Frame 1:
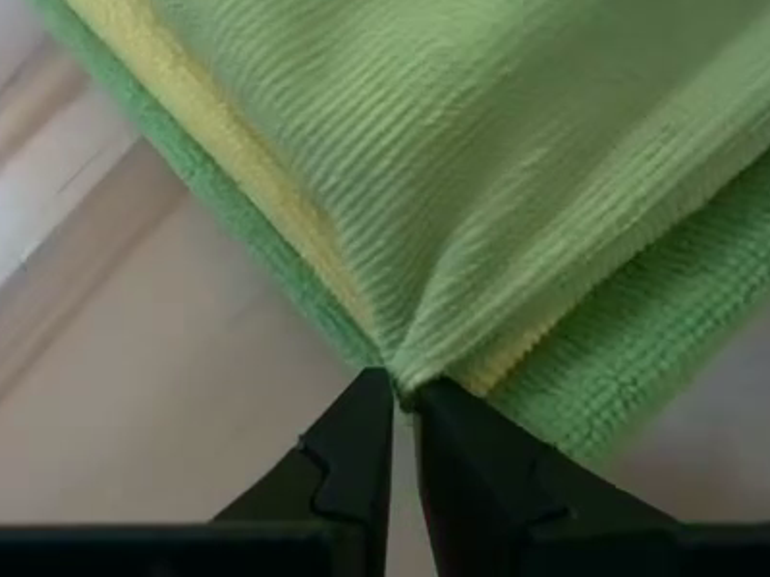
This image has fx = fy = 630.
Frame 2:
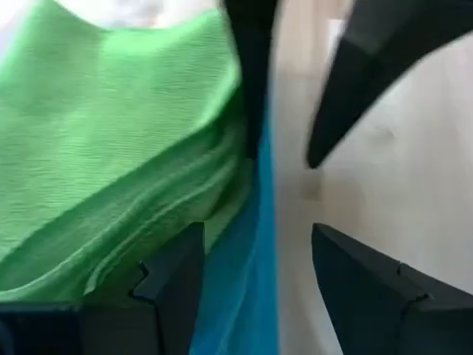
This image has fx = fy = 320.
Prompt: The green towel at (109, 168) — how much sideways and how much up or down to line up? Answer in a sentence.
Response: Getting the TCP in line with the green towel at (109, 168) takes 67 mm left and 9 mm up.

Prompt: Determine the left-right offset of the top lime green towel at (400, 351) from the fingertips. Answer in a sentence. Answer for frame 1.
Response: The lateral offset of the top lime green towel at (400, 351) from the gripper fingertips is 1 mm left.

